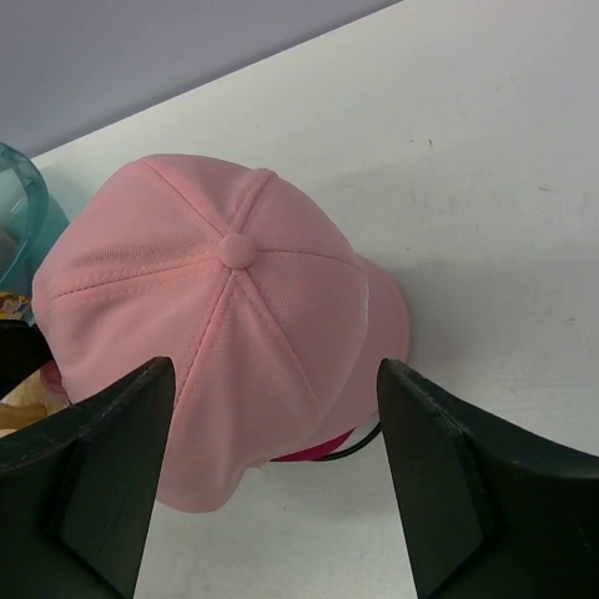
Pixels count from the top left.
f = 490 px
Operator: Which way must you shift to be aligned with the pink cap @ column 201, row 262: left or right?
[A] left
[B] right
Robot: A
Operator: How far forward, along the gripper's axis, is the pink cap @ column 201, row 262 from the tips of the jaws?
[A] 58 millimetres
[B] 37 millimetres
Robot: A
